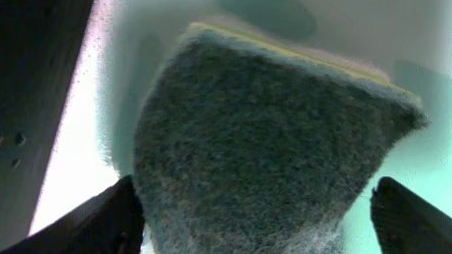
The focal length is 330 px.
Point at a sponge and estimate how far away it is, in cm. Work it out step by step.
Pixel: (272, 125)
Opposite edges: (137, 125), (362, 189)
Apparent span = √((362 − 137)² + (189 − 125)²) = 234 px
True span ≈ 6.5 cm
Distance = focal length × true span ÷ apparent span = 330 × 6.5 ÷ 234 = 9.2 cm
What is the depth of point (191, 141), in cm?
8.6
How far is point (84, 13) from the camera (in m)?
0.095
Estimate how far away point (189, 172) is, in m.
0.087
